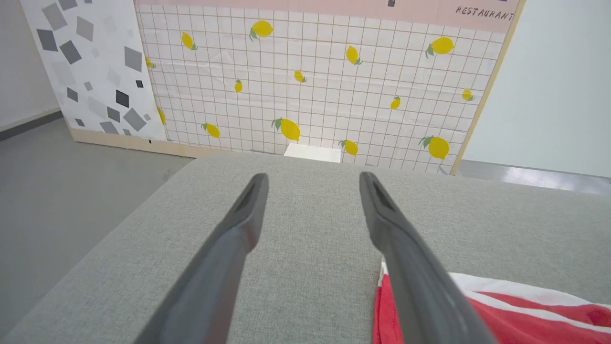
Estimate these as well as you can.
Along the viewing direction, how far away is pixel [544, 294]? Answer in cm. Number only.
22.4
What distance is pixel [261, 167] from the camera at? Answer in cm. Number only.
42.4
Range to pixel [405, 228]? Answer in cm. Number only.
9.2
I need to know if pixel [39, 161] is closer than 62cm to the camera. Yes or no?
no
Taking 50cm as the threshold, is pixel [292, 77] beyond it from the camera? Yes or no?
yes
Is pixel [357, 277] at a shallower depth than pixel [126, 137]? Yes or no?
yes
